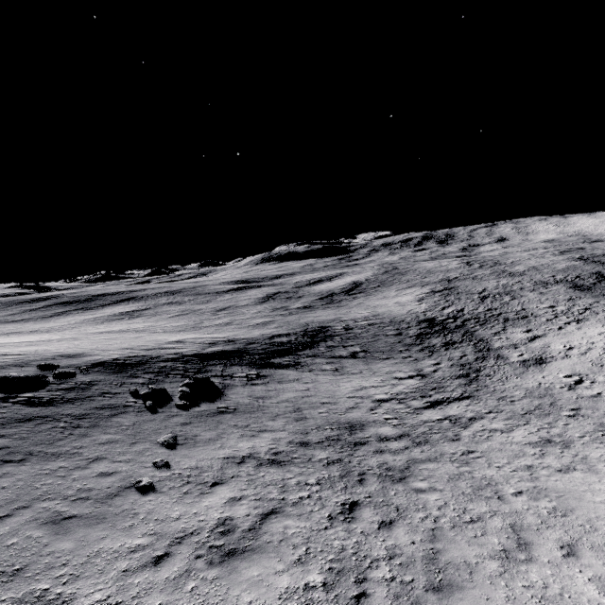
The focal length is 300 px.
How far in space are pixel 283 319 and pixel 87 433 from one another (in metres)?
32.1

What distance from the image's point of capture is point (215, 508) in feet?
26.8

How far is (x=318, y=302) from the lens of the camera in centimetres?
5616

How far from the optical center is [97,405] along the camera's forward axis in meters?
14.3

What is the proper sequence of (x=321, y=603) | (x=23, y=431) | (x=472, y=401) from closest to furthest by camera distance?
(x=321, y=603)
(x=23, y=431)
(x=472, y=401)

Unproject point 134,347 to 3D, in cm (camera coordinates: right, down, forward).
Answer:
(-1457, 390, 2627)

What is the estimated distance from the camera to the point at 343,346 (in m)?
29.6

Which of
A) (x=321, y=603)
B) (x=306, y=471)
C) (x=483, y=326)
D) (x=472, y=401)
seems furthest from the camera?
(x=483, y=326)

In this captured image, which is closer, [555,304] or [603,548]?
[603,548]

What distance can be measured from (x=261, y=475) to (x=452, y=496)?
593cm

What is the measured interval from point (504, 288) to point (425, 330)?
78.4ft

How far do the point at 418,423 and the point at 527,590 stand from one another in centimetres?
893

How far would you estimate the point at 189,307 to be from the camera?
62438 millimetres

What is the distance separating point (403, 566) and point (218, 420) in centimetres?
972

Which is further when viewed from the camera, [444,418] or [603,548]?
[444,418]

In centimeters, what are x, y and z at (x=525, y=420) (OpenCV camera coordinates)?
(1104, 584, 1501)

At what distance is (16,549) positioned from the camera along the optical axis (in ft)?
20.8

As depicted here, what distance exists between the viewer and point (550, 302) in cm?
3738

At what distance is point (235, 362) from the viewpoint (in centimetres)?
2414

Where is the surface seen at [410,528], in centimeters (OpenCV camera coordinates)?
(276, 578, 773)

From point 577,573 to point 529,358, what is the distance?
2051 cm

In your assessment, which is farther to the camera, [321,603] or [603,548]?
[603,548]

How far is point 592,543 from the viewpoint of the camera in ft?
24.1
